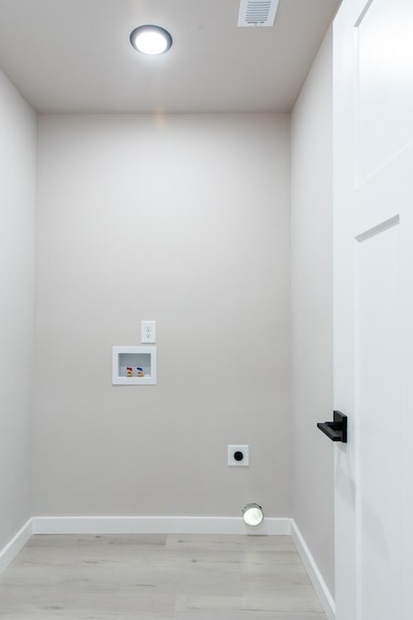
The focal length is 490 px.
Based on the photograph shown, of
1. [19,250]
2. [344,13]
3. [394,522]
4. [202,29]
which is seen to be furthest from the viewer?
[19,250]

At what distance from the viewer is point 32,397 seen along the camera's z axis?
2.76 m

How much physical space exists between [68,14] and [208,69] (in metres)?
0.69

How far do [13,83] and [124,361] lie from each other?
61.0 inches

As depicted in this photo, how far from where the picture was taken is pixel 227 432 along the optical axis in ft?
9.16

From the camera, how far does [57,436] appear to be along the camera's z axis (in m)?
2.76

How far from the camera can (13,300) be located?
2.49m

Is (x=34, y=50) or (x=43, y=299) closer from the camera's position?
(x=34, y=50)

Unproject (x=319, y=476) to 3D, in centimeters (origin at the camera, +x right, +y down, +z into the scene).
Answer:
(51, 75, 216)

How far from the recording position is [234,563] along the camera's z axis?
92.7 inches

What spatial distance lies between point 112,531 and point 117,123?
7.74 ft

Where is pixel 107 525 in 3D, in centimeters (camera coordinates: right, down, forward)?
(-58, 126, 272)

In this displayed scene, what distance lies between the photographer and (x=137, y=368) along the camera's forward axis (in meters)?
2.82

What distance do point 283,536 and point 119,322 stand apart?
5.09 ft

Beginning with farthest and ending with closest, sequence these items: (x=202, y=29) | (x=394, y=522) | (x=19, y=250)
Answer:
(x=19, y=250)
(x=202, y=29)
(x=394, y=522)

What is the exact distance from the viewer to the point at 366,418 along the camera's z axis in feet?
3.58

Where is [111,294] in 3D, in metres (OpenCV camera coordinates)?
(-0.55, -0.08, 2.84)

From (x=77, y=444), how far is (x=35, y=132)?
1.82 metres

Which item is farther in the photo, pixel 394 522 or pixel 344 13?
pixel 344 13

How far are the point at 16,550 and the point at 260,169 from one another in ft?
8.19

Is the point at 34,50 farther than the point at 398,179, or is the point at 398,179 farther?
the point at 34,50

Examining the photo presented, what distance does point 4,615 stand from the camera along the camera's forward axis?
73.4 inches

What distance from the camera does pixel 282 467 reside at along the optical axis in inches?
109
